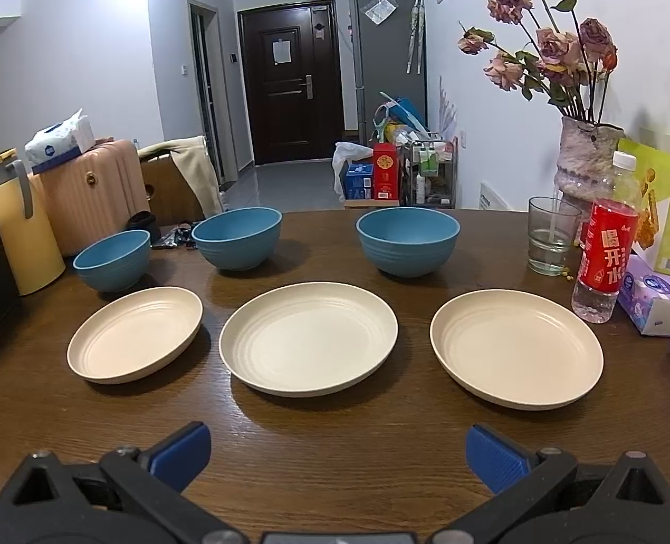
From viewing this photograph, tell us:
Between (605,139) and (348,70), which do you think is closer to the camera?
(605,139)

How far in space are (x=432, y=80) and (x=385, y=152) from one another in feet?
3.637

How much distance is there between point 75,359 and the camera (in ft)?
1.372

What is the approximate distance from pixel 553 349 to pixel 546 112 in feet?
2.781

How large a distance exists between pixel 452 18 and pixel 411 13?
3.377 feet

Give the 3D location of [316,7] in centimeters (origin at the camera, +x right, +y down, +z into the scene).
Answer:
(-23.3, -337.6, 412.7)

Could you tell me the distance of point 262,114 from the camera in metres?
4.814

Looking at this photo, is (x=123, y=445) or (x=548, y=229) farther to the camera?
(x=548, y=229)

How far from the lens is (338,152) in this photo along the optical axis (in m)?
2.423

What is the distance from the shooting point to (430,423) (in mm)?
329

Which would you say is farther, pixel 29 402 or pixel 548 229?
pixel 548 229

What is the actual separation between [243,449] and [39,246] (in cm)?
67.9

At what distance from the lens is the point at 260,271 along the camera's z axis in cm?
61.9

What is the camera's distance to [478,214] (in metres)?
0.794

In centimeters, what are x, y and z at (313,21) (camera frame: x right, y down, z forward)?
(-27.8, -319.6, 422.2)

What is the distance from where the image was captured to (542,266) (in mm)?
555

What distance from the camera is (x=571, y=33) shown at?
1.505 feet

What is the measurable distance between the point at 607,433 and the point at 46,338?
0.765 metres

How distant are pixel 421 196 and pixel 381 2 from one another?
1769mm

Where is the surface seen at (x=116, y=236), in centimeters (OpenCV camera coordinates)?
(-41.4, -8.0, 66.7)

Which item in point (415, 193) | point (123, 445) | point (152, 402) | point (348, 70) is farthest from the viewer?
point (348, 70)

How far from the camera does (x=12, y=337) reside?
0.520 meters

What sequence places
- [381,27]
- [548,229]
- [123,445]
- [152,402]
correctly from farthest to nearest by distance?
[381,27], [548,229], [152,402], [123,445]
